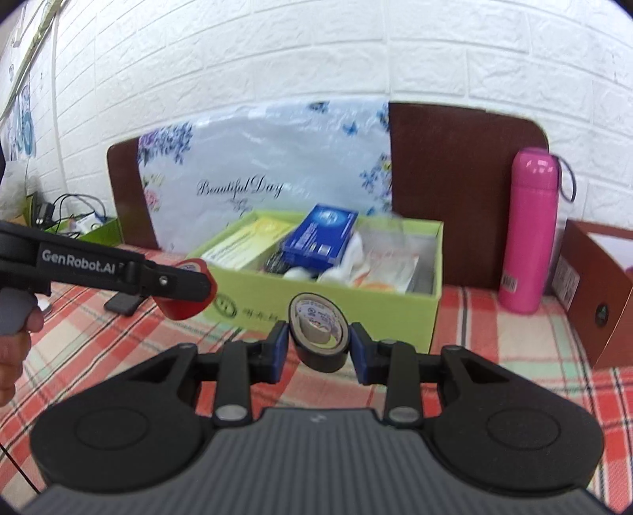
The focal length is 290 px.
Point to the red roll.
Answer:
(185, 309)

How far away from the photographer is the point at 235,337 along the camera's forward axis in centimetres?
32.7

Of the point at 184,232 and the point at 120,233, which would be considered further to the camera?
the point at 120,233

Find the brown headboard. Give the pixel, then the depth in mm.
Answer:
(466, 170), 323 mm

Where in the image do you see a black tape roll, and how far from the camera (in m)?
(320, 334), 0.130 m

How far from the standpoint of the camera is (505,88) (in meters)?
0.273

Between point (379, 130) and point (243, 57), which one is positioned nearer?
point (379, 130)

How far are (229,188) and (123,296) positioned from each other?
0.253 meters

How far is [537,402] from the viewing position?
0.049m

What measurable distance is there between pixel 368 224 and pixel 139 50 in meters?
0.586

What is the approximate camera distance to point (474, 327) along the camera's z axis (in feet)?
0.982

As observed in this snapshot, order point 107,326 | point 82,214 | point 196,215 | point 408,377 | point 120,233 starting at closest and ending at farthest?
point 408,377
point 107,326
point 196,215
point 120,233
point 82,214

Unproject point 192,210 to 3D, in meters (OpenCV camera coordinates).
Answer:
(-0.229, -0.084, 0.506)

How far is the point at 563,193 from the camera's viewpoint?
0.788 feet

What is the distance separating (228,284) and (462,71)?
386mm

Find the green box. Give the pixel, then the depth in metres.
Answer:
[355, 305], 0.254 metres

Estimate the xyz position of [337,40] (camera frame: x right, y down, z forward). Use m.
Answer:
(0.028, -0.293, 0.321)

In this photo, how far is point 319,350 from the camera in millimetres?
121

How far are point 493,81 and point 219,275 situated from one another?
411 millimetres

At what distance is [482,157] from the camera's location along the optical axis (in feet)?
1.011

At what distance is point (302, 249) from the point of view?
0.977 ft
